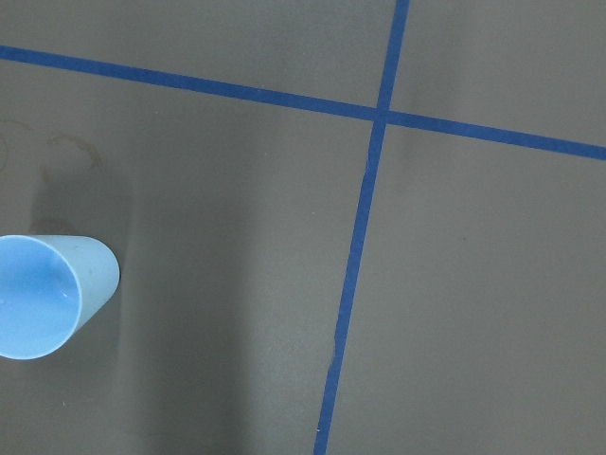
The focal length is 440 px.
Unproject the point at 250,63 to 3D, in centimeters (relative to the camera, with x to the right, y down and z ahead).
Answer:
(-4.0, -12.2, 32.9)

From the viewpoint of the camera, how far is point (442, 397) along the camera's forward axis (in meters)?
0.360

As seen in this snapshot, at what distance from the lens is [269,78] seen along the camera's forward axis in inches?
13.01

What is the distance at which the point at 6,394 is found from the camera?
355mm

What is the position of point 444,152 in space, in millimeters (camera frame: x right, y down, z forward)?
(109, -57, 338)

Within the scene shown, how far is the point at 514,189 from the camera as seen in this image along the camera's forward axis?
0.341 m

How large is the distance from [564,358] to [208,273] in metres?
0.298

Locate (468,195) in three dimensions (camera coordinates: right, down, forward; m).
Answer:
(0.129, -0.023, 0.342)

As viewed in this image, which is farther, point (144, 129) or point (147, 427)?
point (147, 427)

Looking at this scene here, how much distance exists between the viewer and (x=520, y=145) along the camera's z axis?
1.107ft

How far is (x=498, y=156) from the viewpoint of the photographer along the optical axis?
0.339m

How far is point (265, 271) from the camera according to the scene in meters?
0.346

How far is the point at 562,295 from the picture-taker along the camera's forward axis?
0.351m

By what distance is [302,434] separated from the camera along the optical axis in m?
0.361

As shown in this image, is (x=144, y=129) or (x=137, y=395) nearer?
(x=144, y=129)

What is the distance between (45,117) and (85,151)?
0.127 ft

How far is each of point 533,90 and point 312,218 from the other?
0.640 feet

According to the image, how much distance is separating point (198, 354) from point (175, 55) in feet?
0.767

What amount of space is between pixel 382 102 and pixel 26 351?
0.296m

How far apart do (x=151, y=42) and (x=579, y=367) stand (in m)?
0.426
